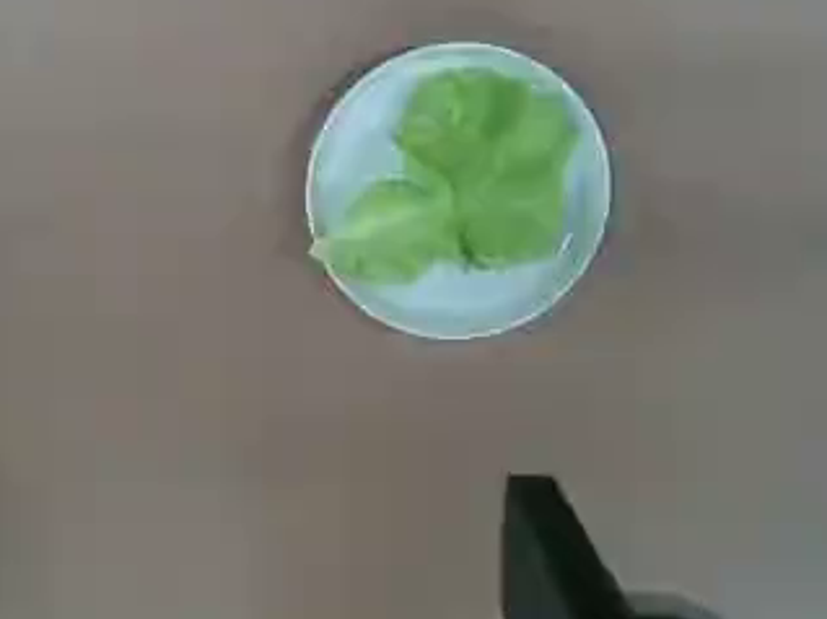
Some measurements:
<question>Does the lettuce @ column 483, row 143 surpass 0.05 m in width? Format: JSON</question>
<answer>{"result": true}</answer>
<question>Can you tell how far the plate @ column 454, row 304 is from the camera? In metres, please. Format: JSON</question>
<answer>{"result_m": 0.640}</answer>
